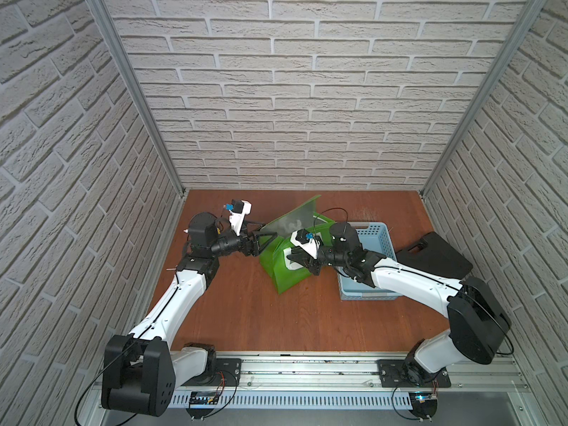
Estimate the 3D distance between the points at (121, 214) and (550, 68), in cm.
129.1
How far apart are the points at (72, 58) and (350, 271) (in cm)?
86.9
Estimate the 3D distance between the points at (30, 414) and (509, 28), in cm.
156.9
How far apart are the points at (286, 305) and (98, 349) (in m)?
0.57
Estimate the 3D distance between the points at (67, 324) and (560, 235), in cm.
124.6
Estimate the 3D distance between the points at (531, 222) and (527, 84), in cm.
39.2
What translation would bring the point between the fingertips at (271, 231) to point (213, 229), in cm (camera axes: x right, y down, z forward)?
-13.2, -1.2, -12.1
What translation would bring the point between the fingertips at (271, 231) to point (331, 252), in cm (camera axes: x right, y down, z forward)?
17.2, 5.6, -3.3
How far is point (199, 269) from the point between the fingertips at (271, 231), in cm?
23.7
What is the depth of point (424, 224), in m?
1.12
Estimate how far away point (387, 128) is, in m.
1.02
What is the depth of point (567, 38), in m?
0.62
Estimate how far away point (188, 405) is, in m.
0.71
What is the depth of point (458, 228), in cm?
103.4
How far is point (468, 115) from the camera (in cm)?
93.9
